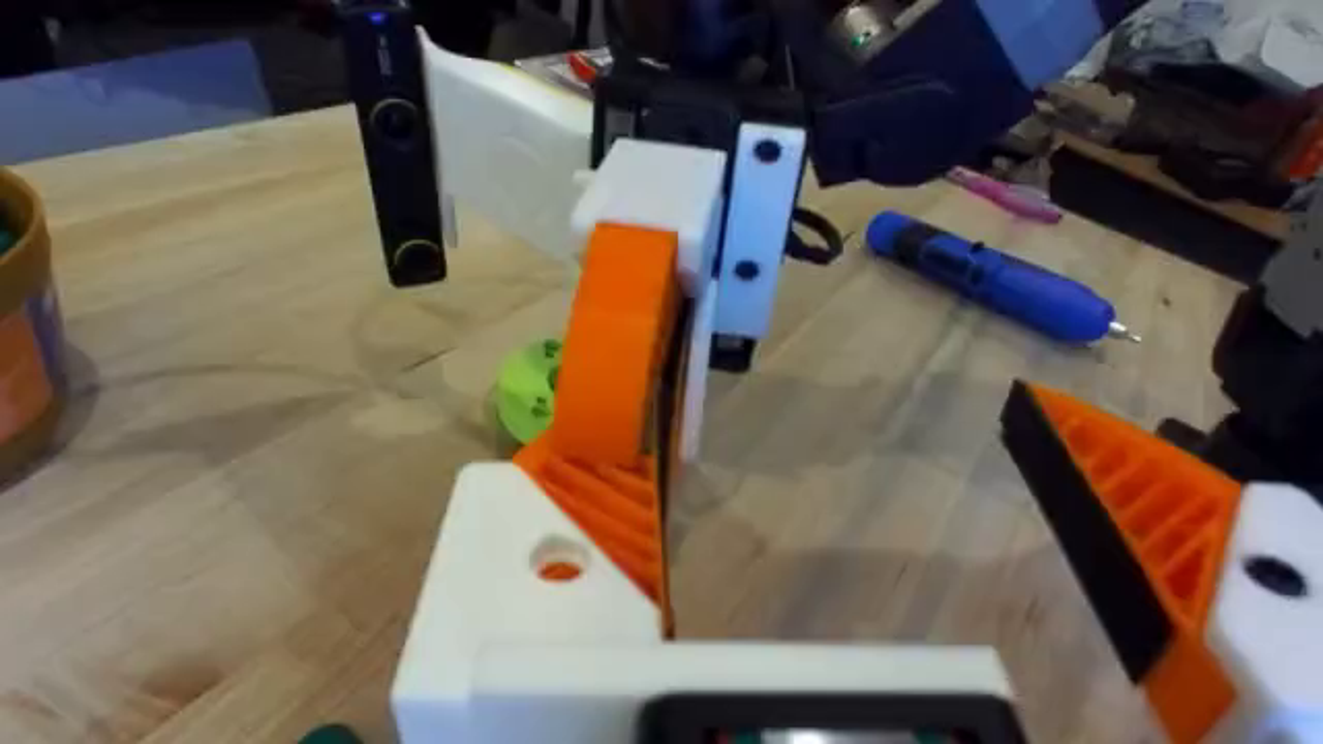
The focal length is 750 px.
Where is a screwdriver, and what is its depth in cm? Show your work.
Position in the image: (1040, 298)
Opposite edges: (873, 221), (1136, 342)
Apparent size = √((1136 - 873)² + (342 - 221)²) = 289 px
Actual size ≈ 24.3 cm
Depth = focal length · actual size / apparent size = 750 · 24.3 / 289 = 63.1 cm
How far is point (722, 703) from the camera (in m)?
0.079
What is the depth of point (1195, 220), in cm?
159.1
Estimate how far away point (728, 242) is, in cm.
22.6
